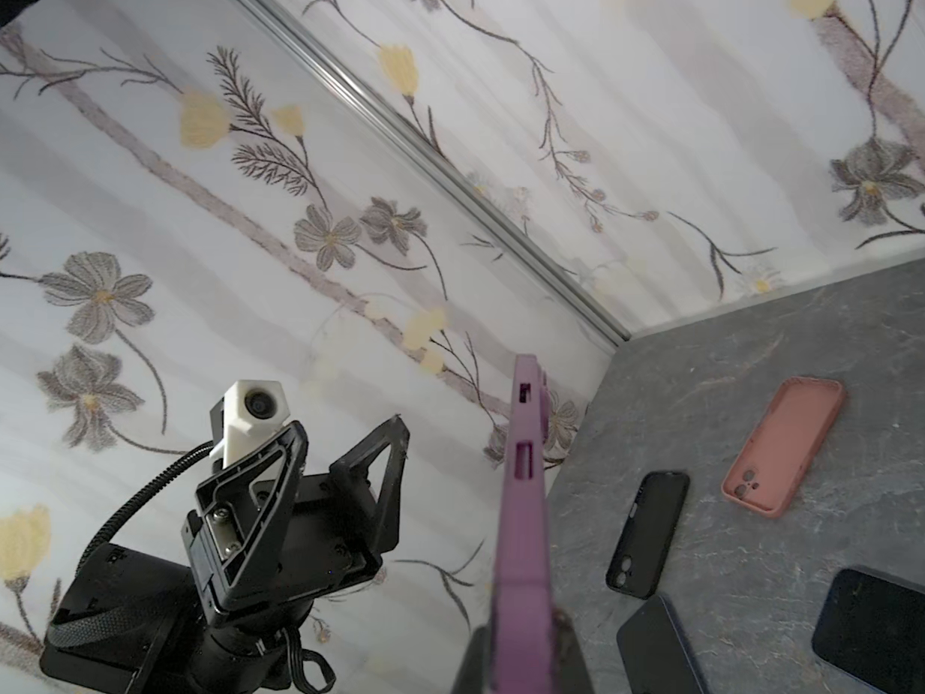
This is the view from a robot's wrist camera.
[request] Estimate the width of the pink case at (770, 467): is it below 9 cm? Reply YES or NO.
[reply] YES
[request] camera frame: the location of the pink case at (770, 467) relative to the black case at (640, 542), as left/right, up/down, forward/back distances? Report lengths in centimetres.
[reply] 11.5 right / 10.0 up / 8.4 back
